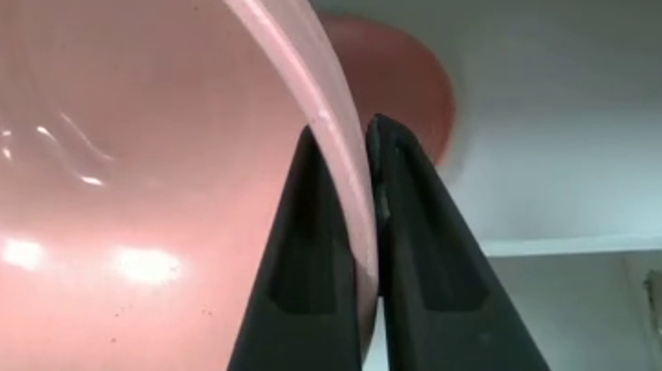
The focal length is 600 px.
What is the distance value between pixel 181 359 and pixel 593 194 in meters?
0.24

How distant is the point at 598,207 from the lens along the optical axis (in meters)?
0.31

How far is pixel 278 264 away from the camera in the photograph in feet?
0.27

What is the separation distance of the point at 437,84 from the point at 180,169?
0.22 m

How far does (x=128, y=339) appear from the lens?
15.8cm

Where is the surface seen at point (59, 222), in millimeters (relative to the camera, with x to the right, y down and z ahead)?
(-75, 10, 163)

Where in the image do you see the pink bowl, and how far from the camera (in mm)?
(8, 132), 154 mm

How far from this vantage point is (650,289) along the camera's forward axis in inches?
18.17

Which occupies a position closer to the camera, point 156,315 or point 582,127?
point 156,315

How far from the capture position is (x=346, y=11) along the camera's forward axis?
0.41 meters

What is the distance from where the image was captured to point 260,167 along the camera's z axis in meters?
0.14

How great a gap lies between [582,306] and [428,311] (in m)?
0.53

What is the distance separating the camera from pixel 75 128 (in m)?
0.16

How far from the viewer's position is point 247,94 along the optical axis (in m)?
0.14

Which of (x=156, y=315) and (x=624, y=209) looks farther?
(x=624, y=209)

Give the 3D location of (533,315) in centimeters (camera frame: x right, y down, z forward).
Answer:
(18.7, 12.0, 56.1)

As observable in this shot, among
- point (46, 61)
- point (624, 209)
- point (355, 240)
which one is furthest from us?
point (624, 209)
